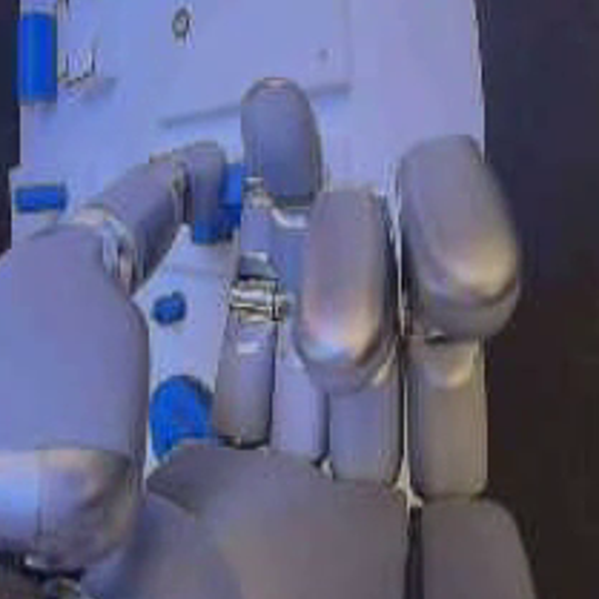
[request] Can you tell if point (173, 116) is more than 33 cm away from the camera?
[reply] No
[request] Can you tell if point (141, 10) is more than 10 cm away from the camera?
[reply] Yes
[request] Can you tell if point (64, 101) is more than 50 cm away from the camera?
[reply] No
